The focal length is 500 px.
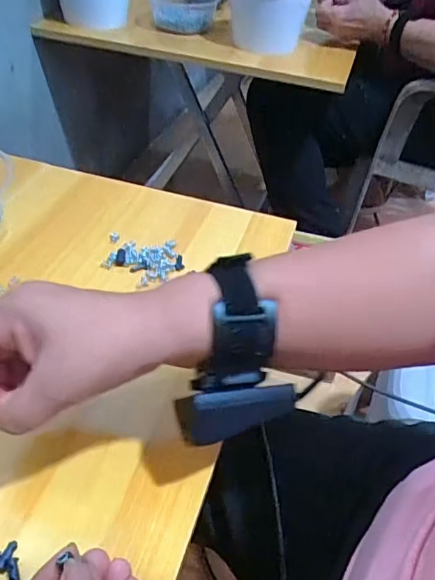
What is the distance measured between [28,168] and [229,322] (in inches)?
15.76

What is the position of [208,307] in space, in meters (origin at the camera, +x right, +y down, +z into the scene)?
(-0.005, 0.010, 0.266)

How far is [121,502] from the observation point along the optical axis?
30.0 cm

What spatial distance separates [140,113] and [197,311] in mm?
1230

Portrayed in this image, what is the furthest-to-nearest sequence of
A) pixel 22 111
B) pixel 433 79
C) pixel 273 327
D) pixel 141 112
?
pixel 141 112, pixel 22 111, pixel 433 79, pixel 273 327

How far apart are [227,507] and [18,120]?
0.904m

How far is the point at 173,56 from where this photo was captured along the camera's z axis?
2.938ft

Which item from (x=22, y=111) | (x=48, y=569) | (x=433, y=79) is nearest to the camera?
(x=48, y=569)

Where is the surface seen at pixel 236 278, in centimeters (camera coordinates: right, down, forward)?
(1.0, -0.6, 27.6)

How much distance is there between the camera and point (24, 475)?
12.07 inches

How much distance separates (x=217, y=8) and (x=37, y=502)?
3.179 ft

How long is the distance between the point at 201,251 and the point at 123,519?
0.980 ft

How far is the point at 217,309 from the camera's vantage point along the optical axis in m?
0.266

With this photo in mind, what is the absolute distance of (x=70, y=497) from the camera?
29.8 cm

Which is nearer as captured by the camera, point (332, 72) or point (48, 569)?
point (48, 569)

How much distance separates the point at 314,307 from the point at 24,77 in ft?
3.059

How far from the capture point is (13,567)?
263 millimetres

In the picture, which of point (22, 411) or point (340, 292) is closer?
point (22, 411)

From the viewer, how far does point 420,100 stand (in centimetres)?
93.4

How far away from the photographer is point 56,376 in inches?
9.79

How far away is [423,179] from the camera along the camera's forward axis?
1062 millimetres

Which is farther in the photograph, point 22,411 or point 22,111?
point 22,111

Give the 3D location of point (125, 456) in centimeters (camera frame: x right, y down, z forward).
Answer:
(-6.1, 11.0, 32.0)
